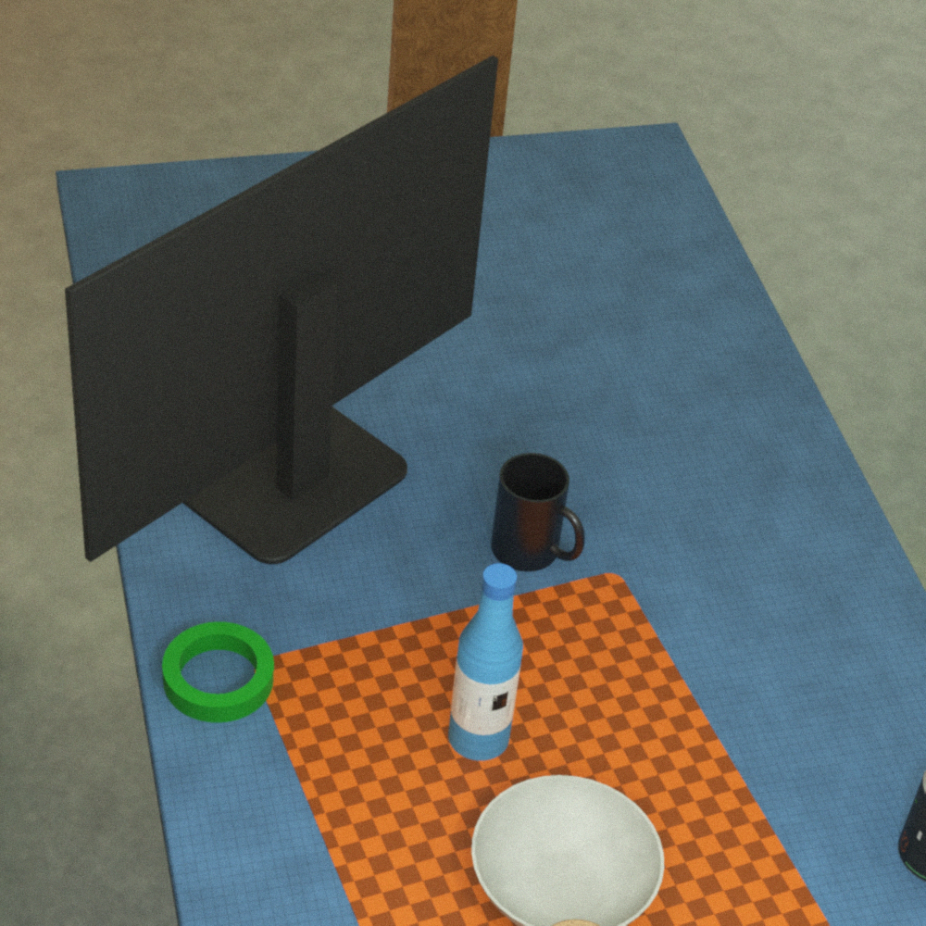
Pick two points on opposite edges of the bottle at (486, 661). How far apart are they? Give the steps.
Physical size ~ 5.9 cm
Opposite edges: (456, 657), (519, 666)
Size in pixels = sqrt((519 - 456)**2 + (666 - 657)**2) = 64 px
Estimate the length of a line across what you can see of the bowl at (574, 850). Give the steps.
Physical size ~ 17.2 cm
Opposite edges: (472, 850), (662, 850)
Size in pixels = 662 - 472 = 190 px
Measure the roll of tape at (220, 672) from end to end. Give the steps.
Physical size ~ 10.8 cm
Opposite edges: (162, 672), (273, 672)
Size in pixels = 273 - 162 = 111 px
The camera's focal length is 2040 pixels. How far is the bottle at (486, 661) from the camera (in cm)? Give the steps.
Distance = focal length * physical size / size in pixels = 2040 * 5.9 / 64 = 188.1 cm
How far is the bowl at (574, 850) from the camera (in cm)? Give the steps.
Distance = focal length * physical size / size in pixels = 2040 * 17.2 / 190 = 184.7 cm
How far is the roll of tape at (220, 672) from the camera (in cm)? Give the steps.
Distance = focal length * physical size / size in pixels = 2040 * 10.8 / 111 = 198.5 cm
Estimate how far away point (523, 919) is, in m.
1.82
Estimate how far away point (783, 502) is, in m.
2.26
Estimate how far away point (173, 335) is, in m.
1.92
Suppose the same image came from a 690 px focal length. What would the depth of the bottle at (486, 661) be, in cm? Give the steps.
Distance = focal length * physical size / size in pixels = 690 * 5.9 / 64 = 63.6 cm
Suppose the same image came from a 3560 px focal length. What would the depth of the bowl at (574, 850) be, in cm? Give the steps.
Distance = focal length * physical size / size in pixels = 3560 * 17.2 / 190 = 322.3 cm
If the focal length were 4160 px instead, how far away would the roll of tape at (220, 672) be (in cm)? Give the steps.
Distance = focal length * physical size / size in pixels = 4160 * 10.8 / 111 = 404.8 cm
